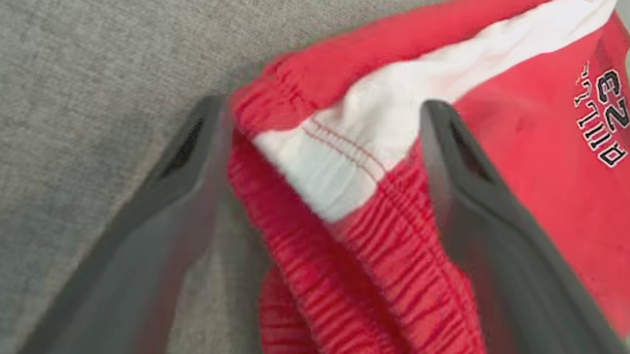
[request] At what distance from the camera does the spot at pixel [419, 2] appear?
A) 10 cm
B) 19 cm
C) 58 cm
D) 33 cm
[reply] B
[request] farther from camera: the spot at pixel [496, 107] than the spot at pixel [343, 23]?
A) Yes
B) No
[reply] A
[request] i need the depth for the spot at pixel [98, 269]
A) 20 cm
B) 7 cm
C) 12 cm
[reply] B
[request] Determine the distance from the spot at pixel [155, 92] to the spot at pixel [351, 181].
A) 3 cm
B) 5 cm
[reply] B
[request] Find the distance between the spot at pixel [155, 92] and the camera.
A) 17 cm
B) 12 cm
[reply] B
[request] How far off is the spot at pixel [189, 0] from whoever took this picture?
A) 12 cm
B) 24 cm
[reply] A
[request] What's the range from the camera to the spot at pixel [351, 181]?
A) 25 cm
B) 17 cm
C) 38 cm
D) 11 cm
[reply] D
